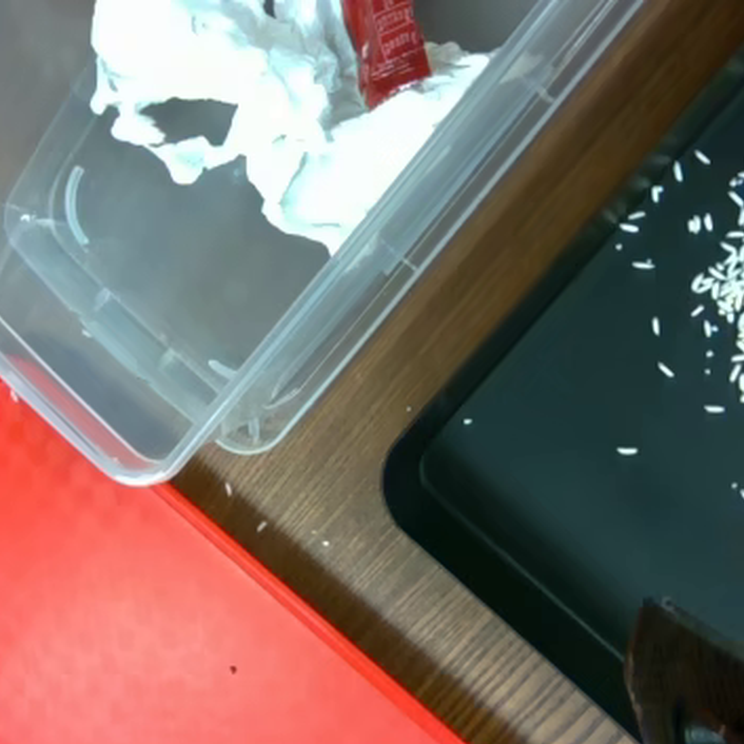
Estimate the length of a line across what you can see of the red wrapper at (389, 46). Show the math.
Physical size ≈ 2.6 cm
Endpoints: (357, 54), (422, 38)
Size in pixels = sqrt((422 - 357)^2 + (54 - 38)^2) = 67 px
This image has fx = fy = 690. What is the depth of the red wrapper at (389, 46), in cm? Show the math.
Distance = focal length * physical size / size in pixels = 690 * 2.6 / 67 = 26.8 cm
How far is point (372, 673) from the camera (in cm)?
30.2
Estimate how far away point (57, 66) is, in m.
0.31
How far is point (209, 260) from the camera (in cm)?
32.1
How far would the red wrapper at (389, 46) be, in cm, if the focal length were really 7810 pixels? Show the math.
Distance = focal length * physical size / size in pixels = 7810 * 2.6 / 67 = 303.1 cm
